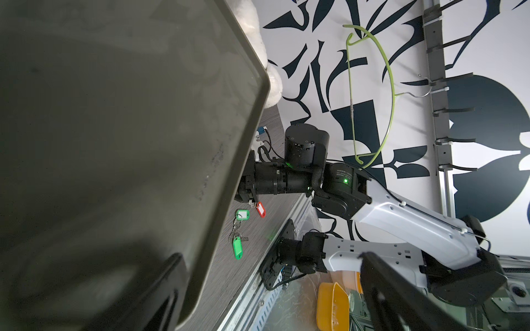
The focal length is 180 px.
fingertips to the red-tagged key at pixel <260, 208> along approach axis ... 329 millimetres
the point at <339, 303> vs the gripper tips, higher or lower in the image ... lower
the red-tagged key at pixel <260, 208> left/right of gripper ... left
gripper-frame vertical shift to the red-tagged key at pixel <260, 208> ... down by 250 millimetres
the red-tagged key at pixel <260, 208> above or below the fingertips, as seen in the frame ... above
